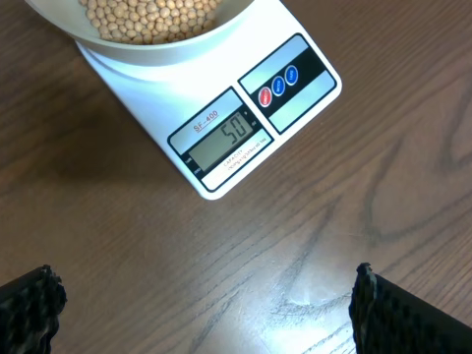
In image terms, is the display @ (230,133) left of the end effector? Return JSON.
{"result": false}
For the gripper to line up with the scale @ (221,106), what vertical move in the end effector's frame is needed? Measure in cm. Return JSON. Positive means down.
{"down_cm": -1.1}
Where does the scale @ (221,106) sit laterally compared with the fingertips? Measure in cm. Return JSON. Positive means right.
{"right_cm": 0.9}
